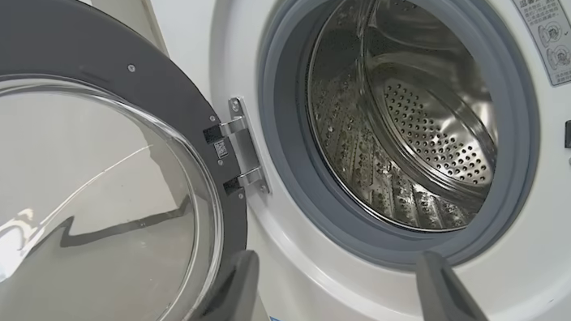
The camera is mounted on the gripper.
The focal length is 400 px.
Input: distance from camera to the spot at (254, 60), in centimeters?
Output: 47.1 cm, roughly.
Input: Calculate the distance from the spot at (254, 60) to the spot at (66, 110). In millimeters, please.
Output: Looks like 198 mm.
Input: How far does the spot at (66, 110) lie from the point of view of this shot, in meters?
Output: Somewhere near 0.385 m.
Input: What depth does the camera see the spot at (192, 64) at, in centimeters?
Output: Close to 51.8 cm.
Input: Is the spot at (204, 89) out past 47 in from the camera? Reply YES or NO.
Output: NO
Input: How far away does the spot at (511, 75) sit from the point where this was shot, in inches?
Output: Somewhere near 11.2 in.
